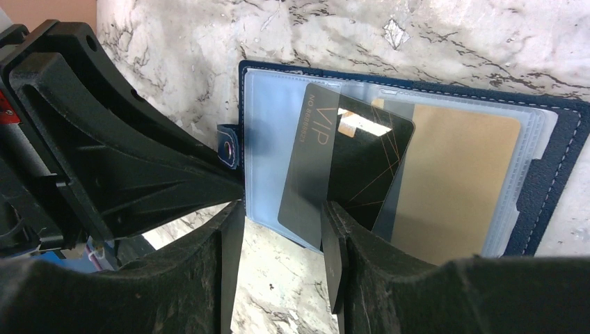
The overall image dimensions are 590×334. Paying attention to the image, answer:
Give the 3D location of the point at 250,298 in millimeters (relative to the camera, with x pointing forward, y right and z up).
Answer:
(247, -39, -107)

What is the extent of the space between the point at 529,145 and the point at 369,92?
6.3 cm

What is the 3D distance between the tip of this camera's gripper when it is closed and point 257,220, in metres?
0.061

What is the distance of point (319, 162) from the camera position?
15.4 centimetres

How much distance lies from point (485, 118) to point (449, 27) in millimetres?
37

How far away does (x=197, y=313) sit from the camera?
0.257ft

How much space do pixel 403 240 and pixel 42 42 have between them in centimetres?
18.3

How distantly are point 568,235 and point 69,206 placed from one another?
0.707 feet

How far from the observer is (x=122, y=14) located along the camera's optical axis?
0.815ft

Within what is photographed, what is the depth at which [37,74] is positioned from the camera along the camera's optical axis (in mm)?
108

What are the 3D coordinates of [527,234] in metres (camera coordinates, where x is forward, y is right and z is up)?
(0.112, 0.086, -0.024)

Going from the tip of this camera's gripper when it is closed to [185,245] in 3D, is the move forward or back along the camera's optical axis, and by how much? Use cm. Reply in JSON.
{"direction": "back", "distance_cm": 6.0}

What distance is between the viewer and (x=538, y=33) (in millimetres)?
98

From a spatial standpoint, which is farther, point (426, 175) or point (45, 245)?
point (45, 245)

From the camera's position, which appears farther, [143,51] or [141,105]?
[143,51]

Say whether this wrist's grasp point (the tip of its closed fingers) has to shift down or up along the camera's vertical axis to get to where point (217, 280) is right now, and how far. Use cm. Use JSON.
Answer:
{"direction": "down", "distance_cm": 1.8}

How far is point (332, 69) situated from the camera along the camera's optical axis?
0.146m

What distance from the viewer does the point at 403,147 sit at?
12.8 cm

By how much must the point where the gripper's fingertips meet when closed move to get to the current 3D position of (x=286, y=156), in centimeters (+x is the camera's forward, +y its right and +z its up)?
(1.8, 0.1, 2.5)

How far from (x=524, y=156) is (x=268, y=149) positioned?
12.0 centimetres

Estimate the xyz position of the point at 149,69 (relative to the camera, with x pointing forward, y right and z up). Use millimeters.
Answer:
(245, -121, 82)

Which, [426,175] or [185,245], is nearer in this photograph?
[185,245]

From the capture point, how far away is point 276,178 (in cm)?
17.6

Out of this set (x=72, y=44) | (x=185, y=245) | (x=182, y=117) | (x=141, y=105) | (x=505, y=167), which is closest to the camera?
(x=185, y=245)

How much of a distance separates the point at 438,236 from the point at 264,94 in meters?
0.111

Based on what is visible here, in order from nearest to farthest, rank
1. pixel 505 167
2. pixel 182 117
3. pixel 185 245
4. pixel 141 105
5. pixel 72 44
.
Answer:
pixel 185 245
pixel 505 167
pixel 72 44
pixel 141 105
pixel 182 117

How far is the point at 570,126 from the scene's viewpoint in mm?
99
